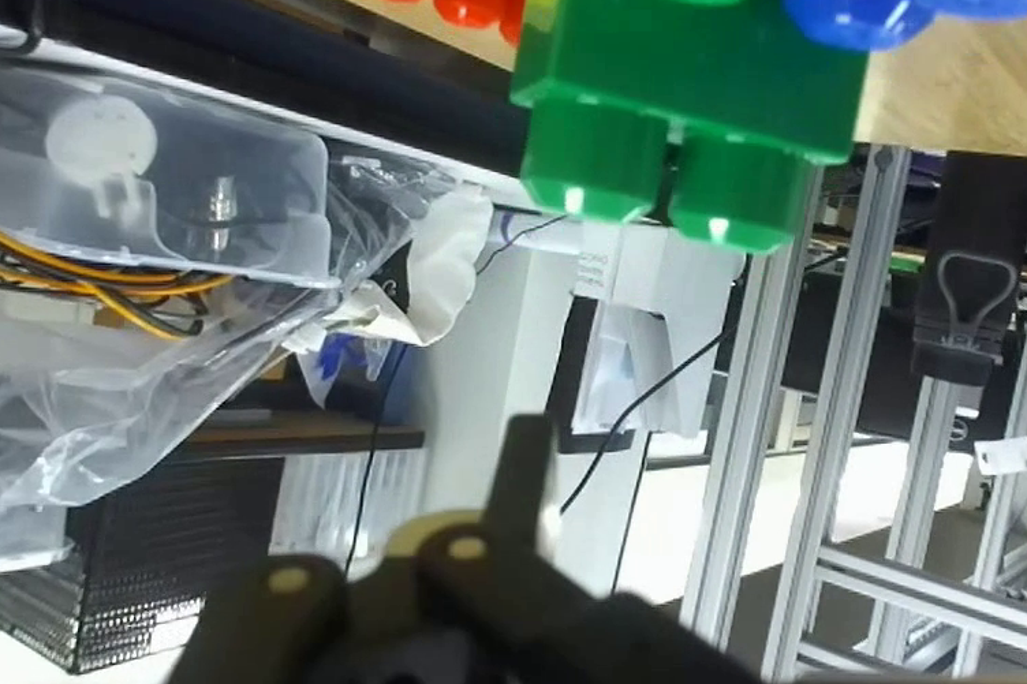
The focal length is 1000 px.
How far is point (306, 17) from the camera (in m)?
0.817
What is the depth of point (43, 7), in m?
0.636
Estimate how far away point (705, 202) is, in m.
0.198
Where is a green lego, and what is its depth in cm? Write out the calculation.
Location: (642, 64)
Edge pixels: (525, 30), (860, 99)
Size in the image = sqrt((860 - 525)^2 + (99 - 30)^2) = 342 px
Actual size ≈ 6.6 cm
Distance = focal length * actual size / size in the image = 1000 * 6.6 / 342 = 19.3 cm
